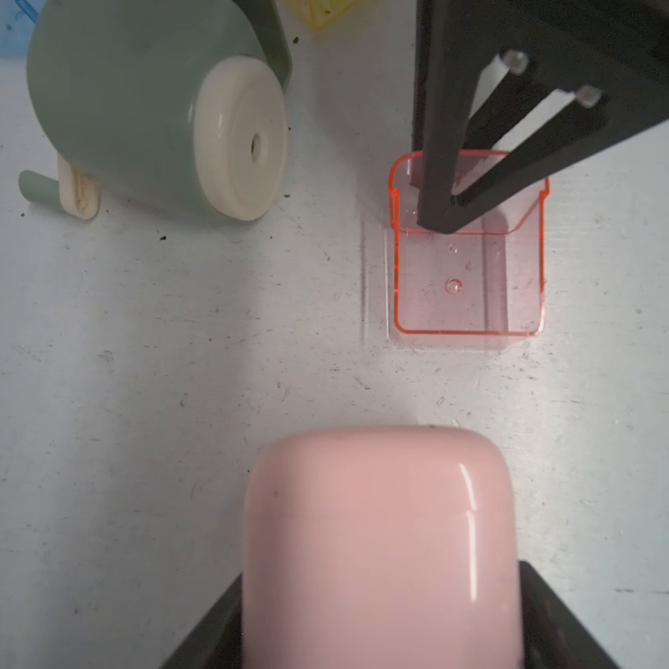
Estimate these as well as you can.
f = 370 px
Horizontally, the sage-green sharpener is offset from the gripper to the left.
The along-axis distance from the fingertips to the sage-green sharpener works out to 76 mm.
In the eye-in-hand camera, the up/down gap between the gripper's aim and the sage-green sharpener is 102 mm up.
